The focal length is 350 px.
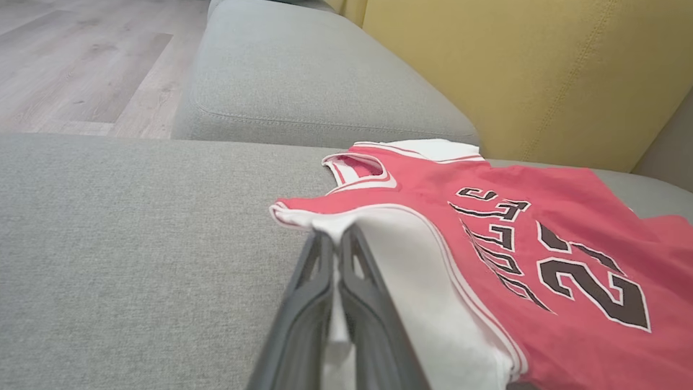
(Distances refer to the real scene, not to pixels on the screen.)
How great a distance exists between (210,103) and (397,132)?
1.021ft

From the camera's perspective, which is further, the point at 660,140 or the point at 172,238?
the point at 660,140

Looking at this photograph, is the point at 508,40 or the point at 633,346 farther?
the point at 508,40

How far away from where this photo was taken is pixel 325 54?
0.788 meters

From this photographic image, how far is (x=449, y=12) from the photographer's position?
0.891m

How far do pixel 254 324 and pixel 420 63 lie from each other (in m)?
0.959

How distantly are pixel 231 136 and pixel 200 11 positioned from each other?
271.7cm

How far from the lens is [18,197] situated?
0.249m

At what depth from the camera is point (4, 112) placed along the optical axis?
1.012m

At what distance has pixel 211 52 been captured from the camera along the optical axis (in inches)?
28.78

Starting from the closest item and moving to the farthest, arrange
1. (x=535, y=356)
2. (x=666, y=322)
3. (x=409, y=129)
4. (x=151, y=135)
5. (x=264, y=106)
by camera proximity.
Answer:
(x=535, y=356), (x=666, y=322), (x=264, y=106), (x=409, y=129), (x=151, y=135)

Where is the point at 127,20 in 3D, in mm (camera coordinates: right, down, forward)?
(-1339, -1071, 2093)

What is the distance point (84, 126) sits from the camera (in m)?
1.028

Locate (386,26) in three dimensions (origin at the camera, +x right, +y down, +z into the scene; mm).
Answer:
(143, -597, 1259)

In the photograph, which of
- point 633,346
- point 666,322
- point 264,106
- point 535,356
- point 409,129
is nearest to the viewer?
point 535,356

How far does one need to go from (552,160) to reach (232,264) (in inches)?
25.32

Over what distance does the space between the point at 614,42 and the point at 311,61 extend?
1.698 ft

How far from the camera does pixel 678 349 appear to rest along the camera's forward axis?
234mm

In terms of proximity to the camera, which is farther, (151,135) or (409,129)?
(151,135)

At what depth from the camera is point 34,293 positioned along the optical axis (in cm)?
18.7

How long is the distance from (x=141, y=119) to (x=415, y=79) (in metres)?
0.890

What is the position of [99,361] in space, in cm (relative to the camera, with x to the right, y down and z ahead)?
(-12.2, 8.3, 16.5)

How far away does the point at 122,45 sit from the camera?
1.708m
